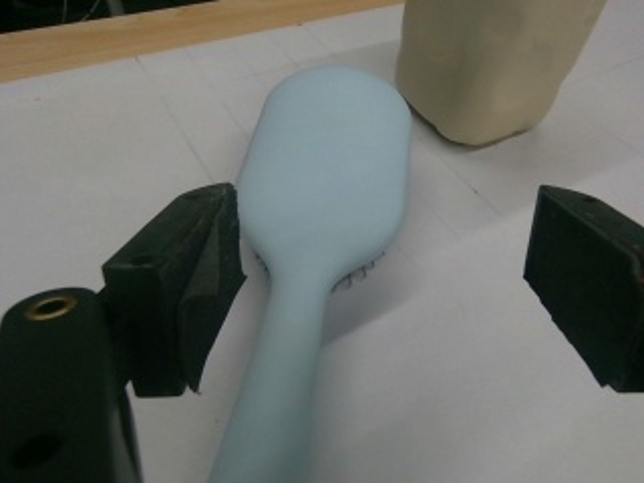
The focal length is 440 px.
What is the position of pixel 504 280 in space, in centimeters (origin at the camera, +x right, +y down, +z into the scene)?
(8.6, 1.8, 19.7)

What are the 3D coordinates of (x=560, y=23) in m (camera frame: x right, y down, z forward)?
(0.114, -0.105, 0.198)

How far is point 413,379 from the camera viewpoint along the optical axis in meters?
0.168

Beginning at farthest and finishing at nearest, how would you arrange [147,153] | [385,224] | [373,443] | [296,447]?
1. [147,153]
2. [385,224]
3. [373,443]
4. [296,447]

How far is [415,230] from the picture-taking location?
0.703 ft

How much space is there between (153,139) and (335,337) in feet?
0.509

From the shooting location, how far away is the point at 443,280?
0.645 feet

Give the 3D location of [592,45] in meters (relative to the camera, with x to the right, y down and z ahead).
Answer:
(0.227, -0.165, 0.344)

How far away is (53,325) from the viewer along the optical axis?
0.228ft

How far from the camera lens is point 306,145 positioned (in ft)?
0.619

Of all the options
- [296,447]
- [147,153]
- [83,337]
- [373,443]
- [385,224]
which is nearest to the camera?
[83,337]

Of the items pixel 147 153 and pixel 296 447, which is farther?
pixel 147 153

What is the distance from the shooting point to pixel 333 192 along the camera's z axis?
177mm

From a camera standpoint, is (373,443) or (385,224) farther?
(385,224)

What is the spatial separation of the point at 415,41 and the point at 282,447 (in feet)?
0.695

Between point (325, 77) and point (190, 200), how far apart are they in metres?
0.139

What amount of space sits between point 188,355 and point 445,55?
20.4 cm

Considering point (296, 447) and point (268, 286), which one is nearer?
point (296, 447)

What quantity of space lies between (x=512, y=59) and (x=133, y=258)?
0.649 feet

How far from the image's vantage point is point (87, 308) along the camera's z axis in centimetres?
7.3

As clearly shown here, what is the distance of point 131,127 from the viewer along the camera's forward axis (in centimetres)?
25.6

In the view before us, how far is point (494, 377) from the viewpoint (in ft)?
0.552

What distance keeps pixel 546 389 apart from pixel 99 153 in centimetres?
24.5
